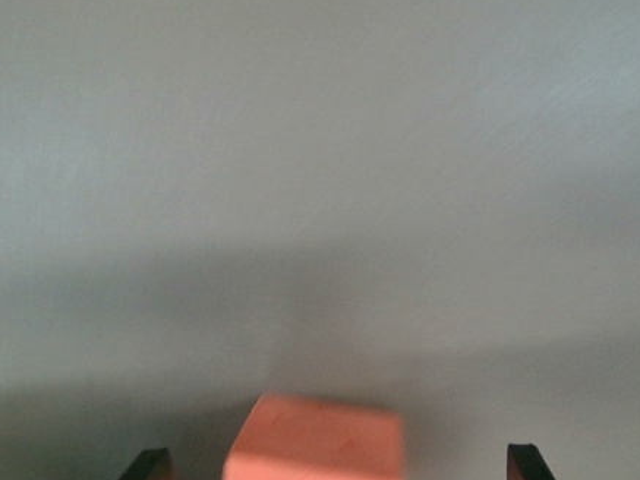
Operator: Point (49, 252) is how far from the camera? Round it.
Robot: 26 cm.
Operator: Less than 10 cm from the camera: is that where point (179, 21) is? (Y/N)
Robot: N.
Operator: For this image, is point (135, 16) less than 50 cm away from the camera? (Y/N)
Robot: Y.
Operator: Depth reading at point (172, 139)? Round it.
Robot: 25 cm.
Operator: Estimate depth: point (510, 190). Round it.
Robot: 23 cm.
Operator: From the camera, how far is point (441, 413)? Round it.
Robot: 25 cm.
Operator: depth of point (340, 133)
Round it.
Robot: 24 cm.
